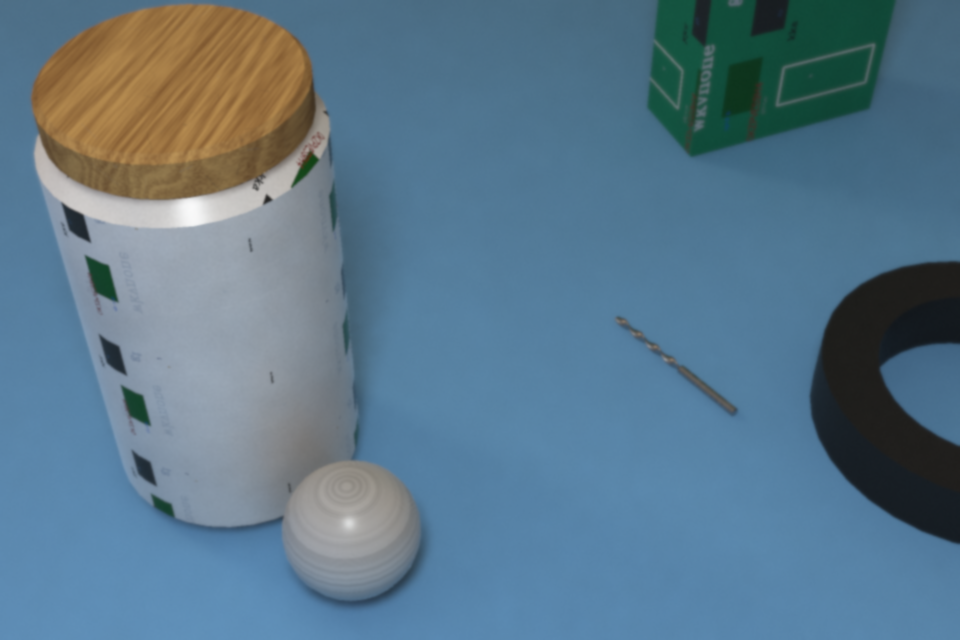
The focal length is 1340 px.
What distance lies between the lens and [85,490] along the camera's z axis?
45.3cm

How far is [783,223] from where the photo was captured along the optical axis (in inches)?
21.73

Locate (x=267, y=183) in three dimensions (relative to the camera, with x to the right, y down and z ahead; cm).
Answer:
(-5.6, -3.6, 35.4)

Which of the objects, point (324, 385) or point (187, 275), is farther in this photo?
point (324, 385)

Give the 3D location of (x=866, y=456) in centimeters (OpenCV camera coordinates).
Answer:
(12.7, 4.5, 44.0)

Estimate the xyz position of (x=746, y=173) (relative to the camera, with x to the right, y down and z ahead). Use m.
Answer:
(0.115, -0.063, 0.576)

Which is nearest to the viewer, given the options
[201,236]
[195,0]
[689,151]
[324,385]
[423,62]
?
[201,236]

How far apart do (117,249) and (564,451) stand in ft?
0.587

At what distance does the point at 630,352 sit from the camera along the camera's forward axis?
0.499 metres

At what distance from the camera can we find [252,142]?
1.124 feet

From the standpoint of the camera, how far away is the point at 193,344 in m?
0.376

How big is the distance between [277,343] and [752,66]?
271 millimetres

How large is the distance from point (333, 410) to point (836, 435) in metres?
0.170

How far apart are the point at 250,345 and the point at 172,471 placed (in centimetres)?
6.2

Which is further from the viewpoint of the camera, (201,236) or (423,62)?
(423,62)

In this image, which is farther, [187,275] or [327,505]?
[327,505]

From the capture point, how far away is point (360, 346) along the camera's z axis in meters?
0.501

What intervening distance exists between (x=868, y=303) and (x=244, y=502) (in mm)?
231

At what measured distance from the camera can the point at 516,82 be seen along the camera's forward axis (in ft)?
2.053

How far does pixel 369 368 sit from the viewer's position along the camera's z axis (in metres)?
0.493

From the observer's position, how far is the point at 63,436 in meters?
0.470

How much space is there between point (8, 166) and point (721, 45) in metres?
0.309

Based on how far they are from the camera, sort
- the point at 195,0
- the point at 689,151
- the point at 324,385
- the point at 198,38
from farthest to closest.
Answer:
the point at 195,0 > the point at 689,151 > the point at 324,385 > the point at 198,38
